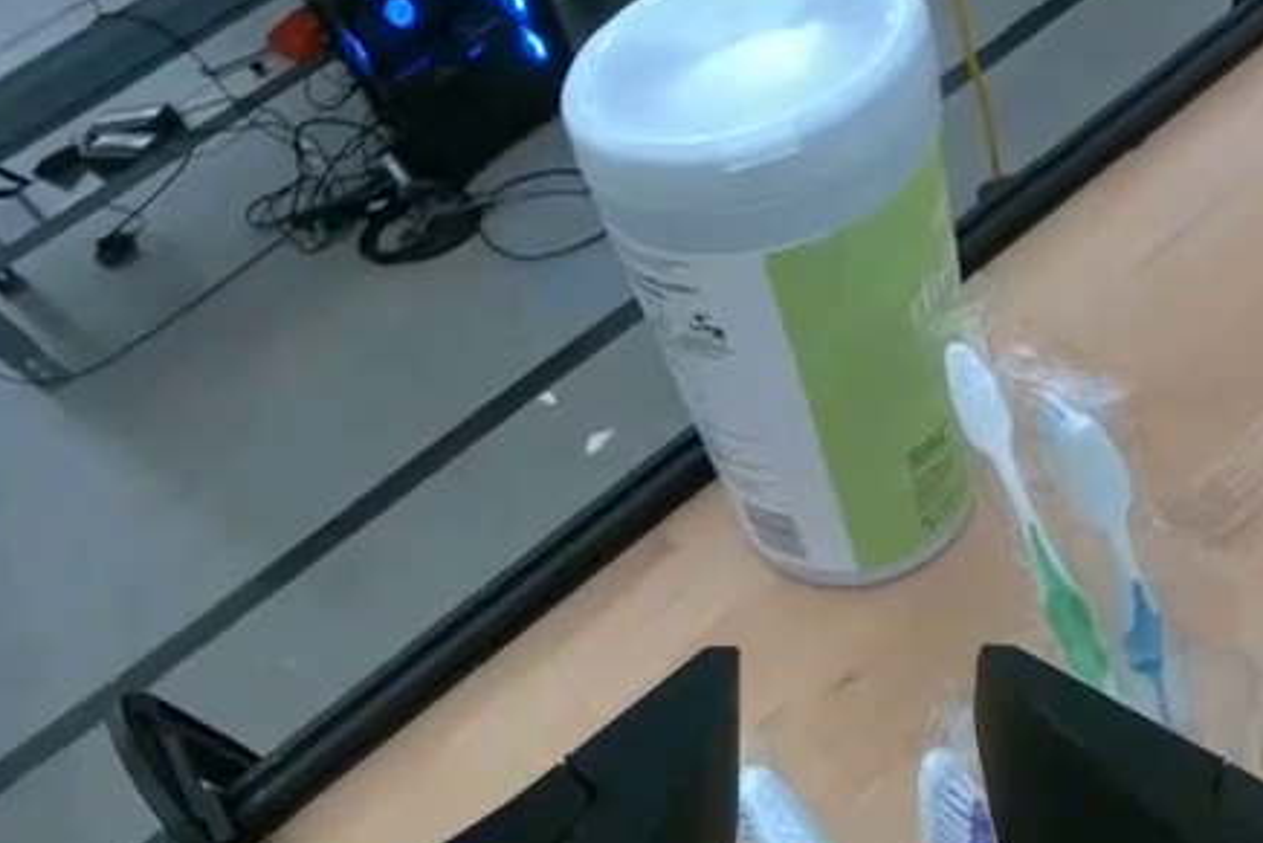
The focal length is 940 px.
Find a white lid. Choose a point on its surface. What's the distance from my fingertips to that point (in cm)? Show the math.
Where the fingertips would meet: at (853, 677), depth ≈ 11.0 cm
White lid: at (748, 82), depth ≈ 24.2 cm
Ahead = object depth − fingertip depth = 24.2 − 11.0 = 13.2 cm
Right of the fingertips ≈ -1.5 cm
Down from the fingertips ≈ -13.1 cm
Total distance = √(ahead² + right² + down²) = √(13.2² + (-1.5)² + (-13.1)²) = 18.7 cm
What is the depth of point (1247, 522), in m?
0.370
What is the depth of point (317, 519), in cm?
179.1
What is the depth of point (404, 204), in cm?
230.9
